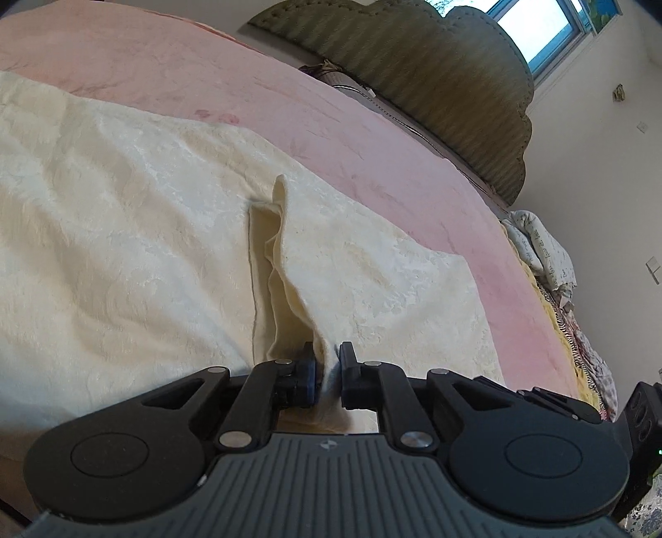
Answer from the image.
Quick one: depth of the spot at pixel <121, 180>?
(a) 283mm
(b) 134mm
(c) 64mm
(d) 30mm
=> b
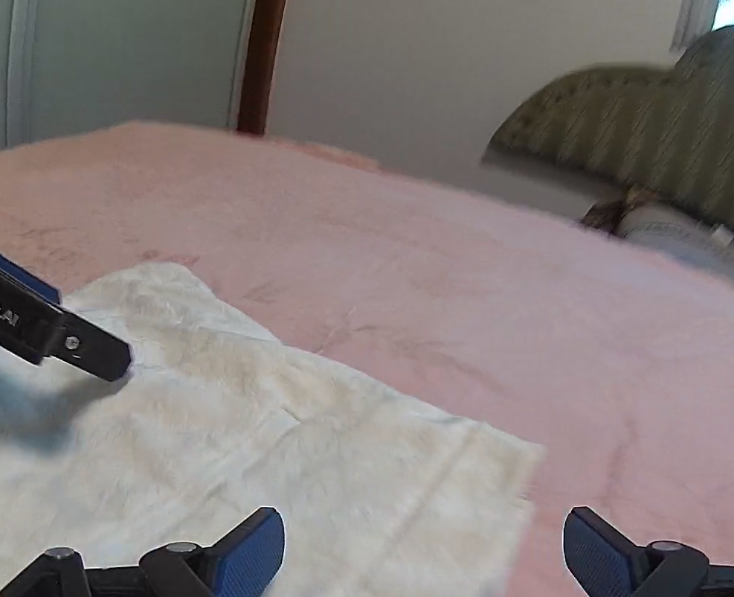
Quick one: depth of the spot at pixel <5, 562>?
(a) 161mm
(b) 342mm
=> a
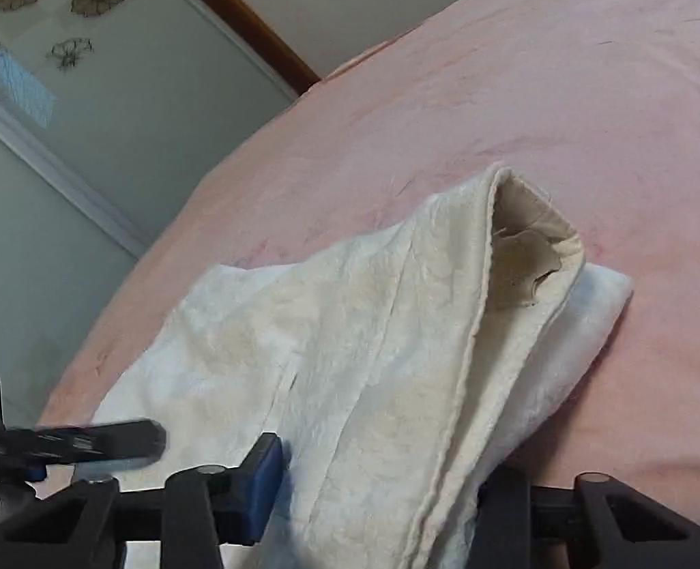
Quick one: depth of the spot at pixel <235, 153>?
(a) 828mm
(b) 553mm
(c) 1858mm
(d) 1240mm
=> a
